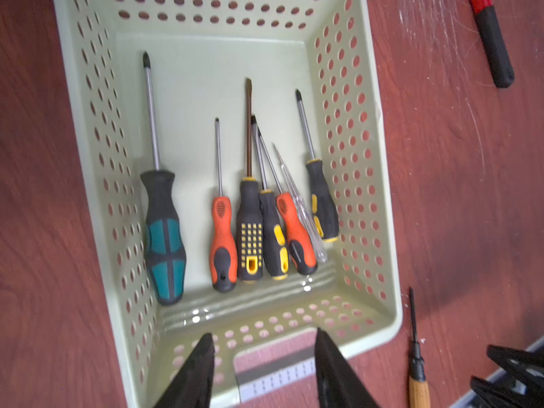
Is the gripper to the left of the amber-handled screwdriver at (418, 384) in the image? yep
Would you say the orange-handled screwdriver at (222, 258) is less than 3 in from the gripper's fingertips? nope
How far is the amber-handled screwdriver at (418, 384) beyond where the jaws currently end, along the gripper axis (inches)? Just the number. 4.0
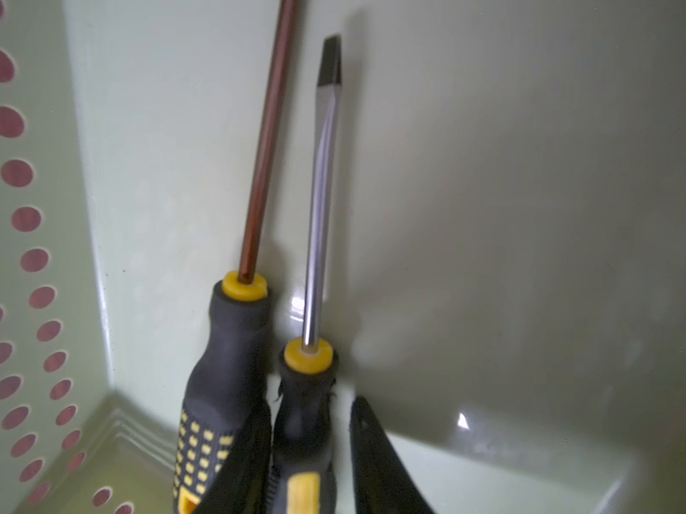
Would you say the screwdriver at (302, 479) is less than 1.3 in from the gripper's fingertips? yep
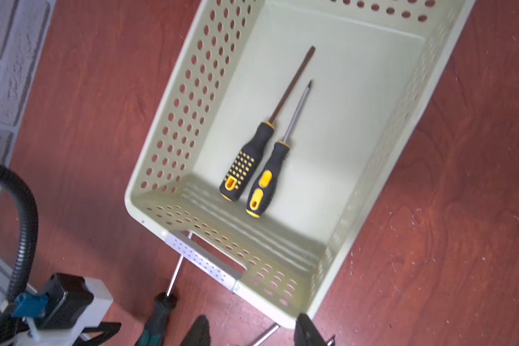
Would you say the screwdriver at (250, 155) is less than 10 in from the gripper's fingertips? yep
